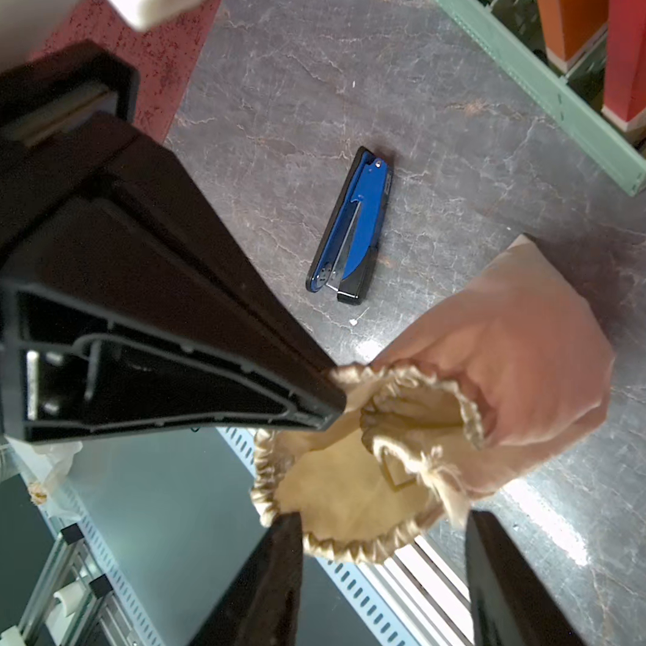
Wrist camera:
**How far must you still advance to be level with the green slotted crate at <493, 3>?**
30.4 centimetres.

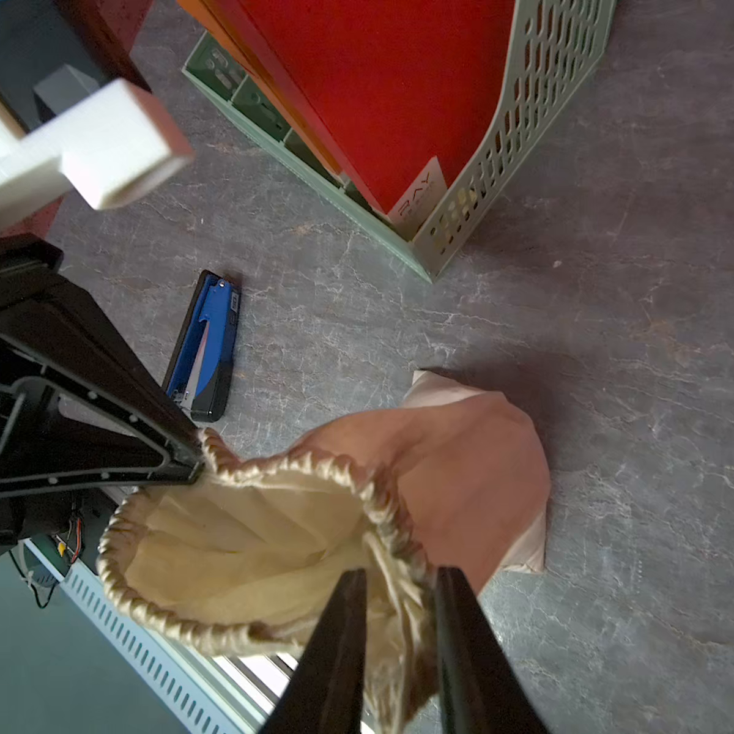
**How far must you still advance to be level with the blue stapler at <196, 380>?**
33.0 centimetres.

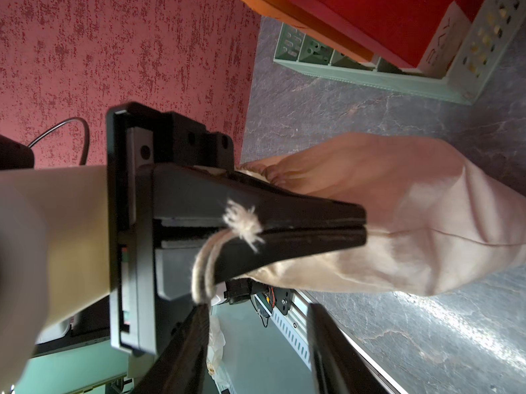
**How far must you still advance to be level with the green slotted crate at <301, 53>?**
39.4 centimetres.

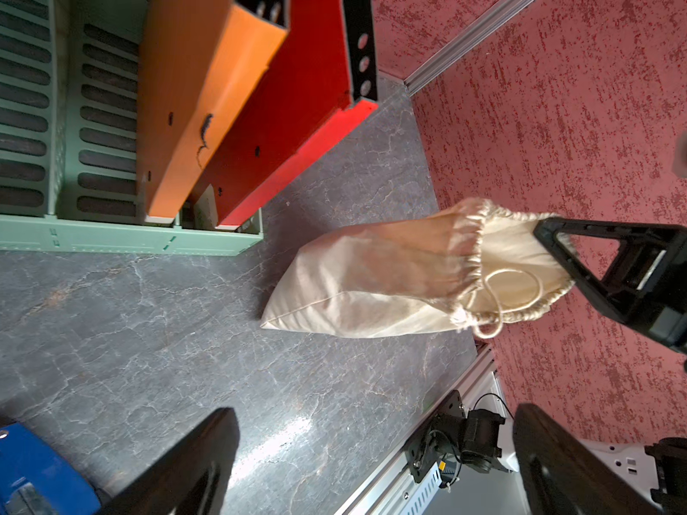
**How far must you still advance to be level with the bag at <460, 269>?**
13.2 centimetres.

